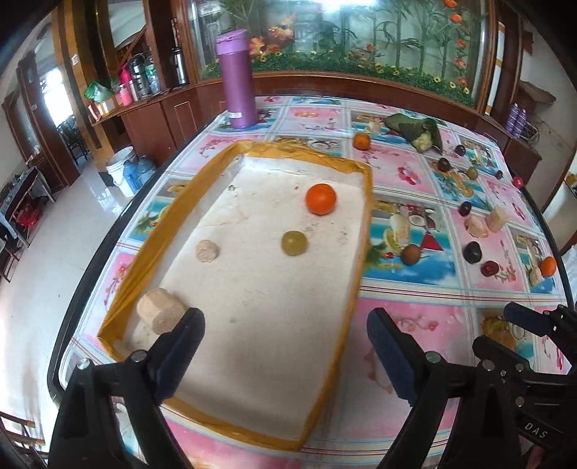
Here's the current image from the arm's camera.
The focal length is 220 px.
Quick one: is the green fruit near (295, 243) under 1.9 inches wide? Yes or no?
yes
What's the camera's distance to the green fruit near (295, 243), in inches? Reply in plain English.
Somewhere near 8.1 inches.
Work out whether the tray near (364, 230) or the larger beige block near (161, 314) is the more distant one. Reply in plain English.
That's the tray.
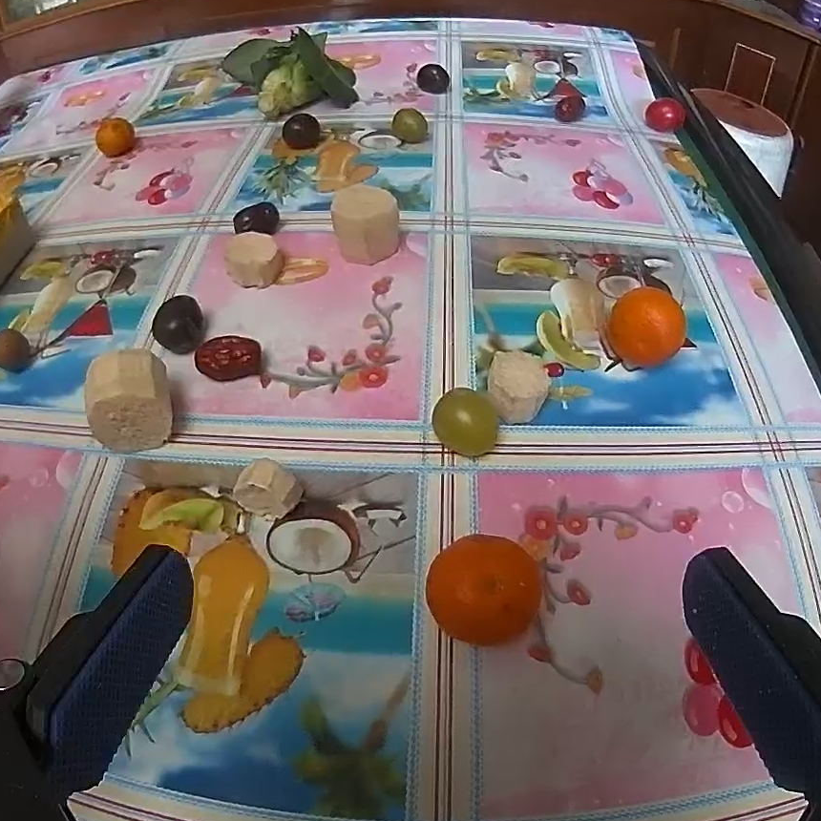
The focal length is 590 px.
What's the camera's distance to the orange near (484, 588), in inches? Reply in plain English.
Somewhere near 6.4 inches.
